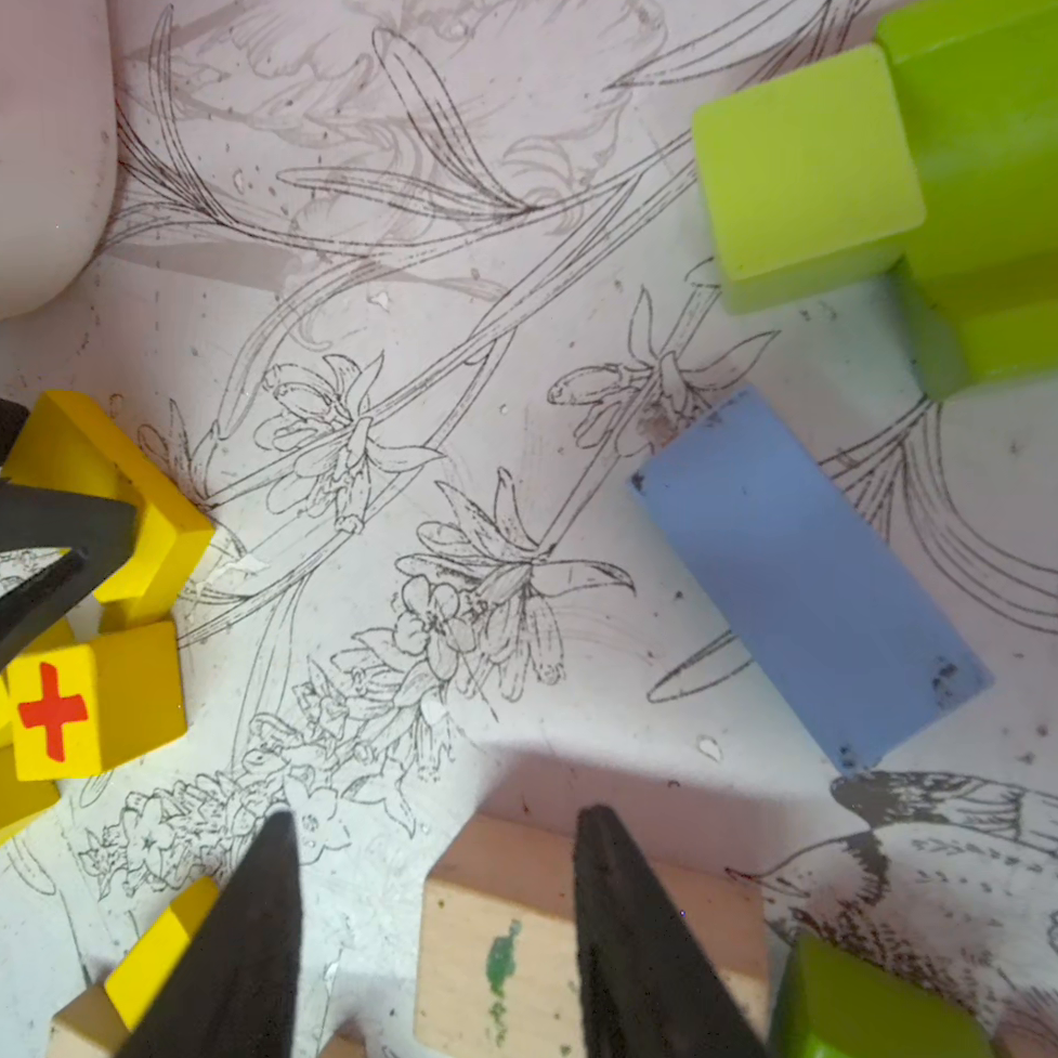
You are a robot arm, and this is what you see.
If the image were flipped only top to bottom, which side of the blue bar @ (x=809, y=578) would the red-cross cube @ (x=53, y=710) be on, left or right?
Answer:
left
A horizontal scan of the image sees the red-cross cube @ (x=53, y=710) before the tan block @ (x=505, y=937). At which edge, right or left, does the scan finish?
Answer:
right
Between the tan block @ (x=505, y=937) and the blue bar @ (x=809, y=578), which would max() with key set to pixel x return, the blue bar @ (x=809, y=578) or the tan block @ (x=505, y=937)?
Answer:
the blue bar
